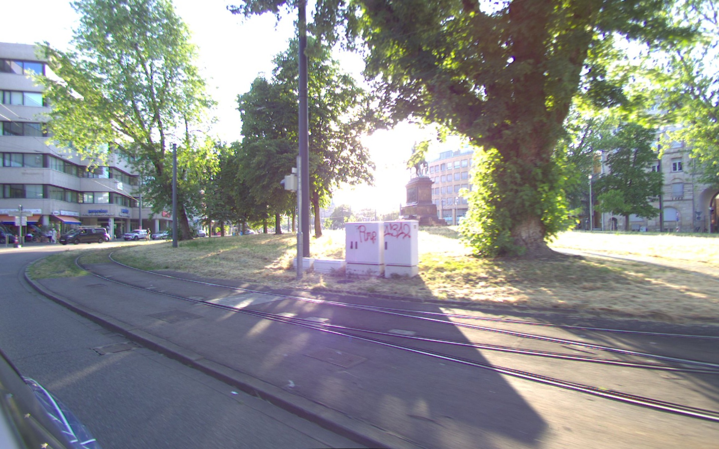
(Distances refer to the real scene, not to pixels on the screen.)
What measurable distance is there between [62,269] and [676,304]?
18.7 meters

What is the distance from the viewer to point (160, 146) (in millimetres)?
31611

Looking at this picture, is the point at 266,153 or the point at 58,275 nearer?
the point at 58,275

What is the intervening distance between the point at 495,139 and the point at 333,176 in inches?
570

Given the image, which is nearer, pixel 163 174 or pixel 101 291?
pixel 101 291

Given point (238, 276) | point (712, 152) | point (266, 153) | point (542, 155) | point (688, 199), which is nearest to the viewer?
point (542, 155)

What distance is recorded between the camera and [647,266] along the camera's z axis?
28.7 feet

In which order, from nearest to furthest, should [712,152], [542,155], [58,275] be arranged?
1. [542,155]
2. [58,275]
3. [712,152]

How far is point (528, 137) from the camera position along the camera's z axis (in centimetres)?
945

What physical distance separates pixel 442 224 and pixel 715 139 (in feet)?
79.1

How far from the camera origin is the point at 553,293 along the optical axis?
672 cm

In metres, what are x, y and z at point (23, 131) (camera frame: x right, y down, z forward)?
(-46.79, -12.64, 52.82)

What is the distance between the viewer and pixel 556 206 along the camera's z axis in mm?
9470

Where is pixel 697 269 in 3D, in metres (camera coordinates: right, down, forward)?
(8.08, 1.05, 8.78)

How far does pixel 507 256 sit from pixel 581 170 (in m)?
2.71

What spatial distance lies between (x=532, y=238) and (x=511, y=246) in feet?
2.84

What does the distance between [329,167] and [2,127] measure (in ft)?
167

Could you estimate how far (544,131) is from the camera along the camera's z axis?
31.8 feet

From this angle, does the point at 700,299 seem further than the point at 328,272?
No

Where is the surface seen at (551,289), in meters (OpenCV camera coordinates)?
(3.63, 1.19, 6.87)

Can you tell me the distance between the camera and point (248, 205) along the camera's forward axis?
113 ft

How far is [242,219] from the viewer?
50358 mm

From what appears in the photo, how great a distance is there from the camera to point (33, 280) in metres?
11.5
